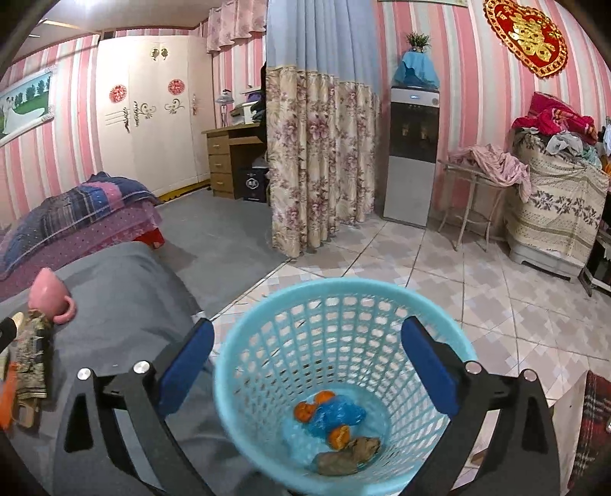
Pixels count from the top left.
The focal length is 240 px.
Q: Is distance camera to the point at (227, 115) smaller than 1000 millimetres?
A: nope
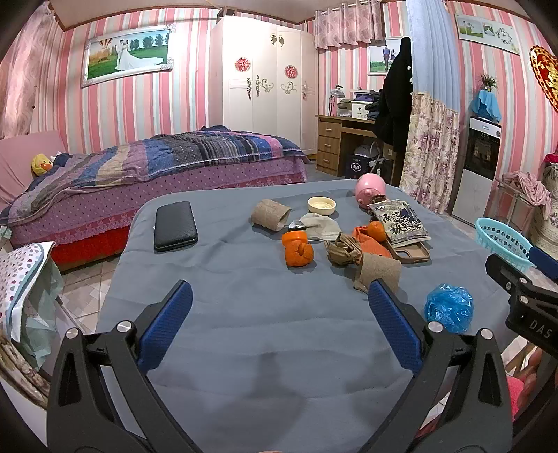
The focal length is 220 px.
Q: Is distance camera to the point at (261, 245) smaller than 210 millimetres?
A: nope
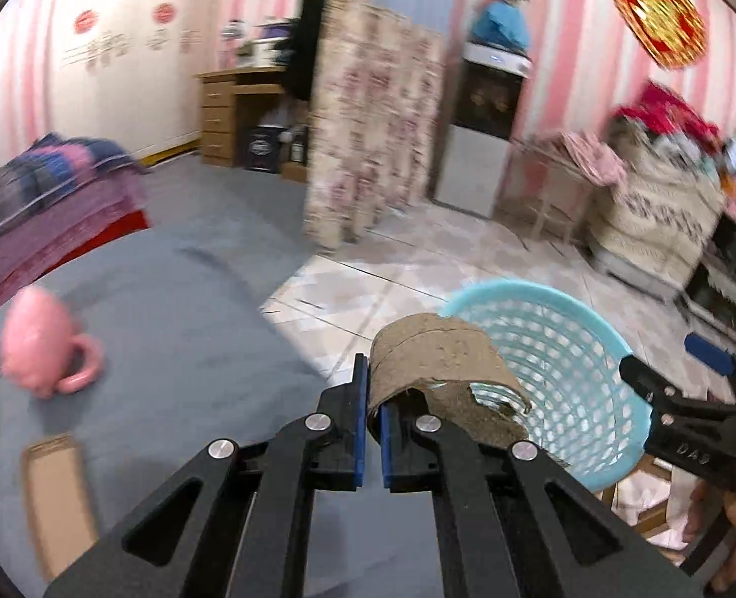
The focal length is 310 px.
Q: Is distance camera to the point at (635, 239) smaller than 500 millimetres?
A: nope
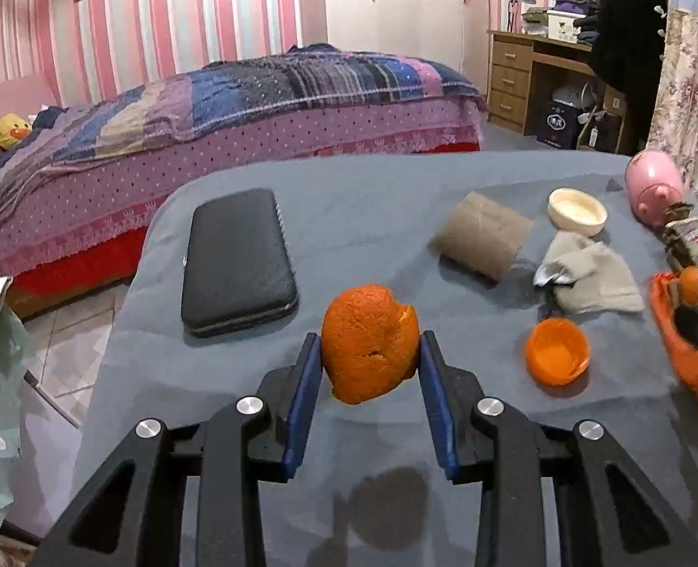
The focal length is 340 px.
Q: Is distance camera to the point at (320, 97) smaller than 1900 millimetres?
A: yep
